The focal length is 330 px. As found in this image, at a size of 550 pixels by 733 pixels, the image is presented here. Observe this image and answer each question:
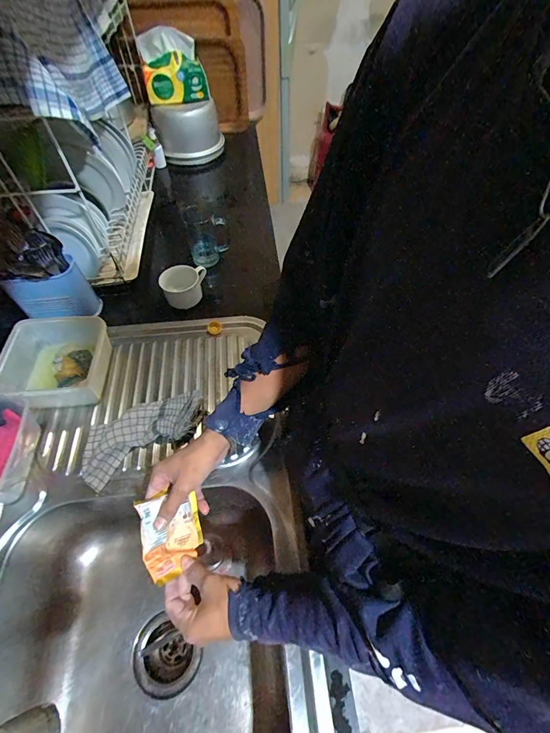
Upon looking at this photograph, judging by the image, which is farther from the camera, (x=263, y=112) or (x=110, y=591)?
(x=263, y=112)

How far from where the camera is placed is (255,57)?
1190mm

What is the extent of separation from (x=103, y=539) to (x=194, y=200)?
1051 mm

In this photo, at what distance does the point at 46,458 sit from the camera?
57.8cm

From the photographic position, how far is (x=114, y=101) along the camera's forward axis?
764 millimetres

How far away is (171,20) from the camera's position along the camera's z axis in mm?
1114

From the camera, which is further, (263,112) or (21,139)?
(263,112)

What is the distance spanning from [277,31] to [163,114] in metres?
0.534

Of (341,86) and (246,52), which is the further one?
(341,86)

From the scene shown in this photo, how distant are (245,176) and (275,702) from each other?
5.264 feet

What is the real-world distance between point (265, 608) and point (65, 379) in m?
0.508

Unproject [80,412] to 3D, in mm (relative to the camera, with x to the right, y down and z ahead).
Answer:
(-369, 88, 626)

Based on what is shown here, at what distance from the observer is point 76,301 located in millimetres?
733

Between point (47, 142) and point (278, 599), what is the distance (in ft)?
2.536

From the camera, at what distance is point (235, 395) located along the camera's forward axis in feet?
1.476

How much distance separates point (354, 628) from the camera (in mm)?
309

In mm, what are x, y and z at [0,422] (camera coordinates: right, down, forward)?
(-480, 98, 578)

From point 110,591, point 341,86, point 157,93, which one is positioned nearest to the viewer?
point 110,591

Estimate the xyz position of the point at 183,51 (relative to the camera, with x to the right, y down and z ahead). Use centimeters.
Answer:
(-27.0, -92.7, 97.0)

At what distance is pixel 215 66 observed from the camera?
1.082 meters

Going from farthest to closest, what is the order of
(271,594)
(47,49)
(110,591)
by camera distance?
(110,591)
(47,49)
(271,594)

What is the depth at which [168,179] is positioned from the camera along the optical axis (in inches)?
44.79
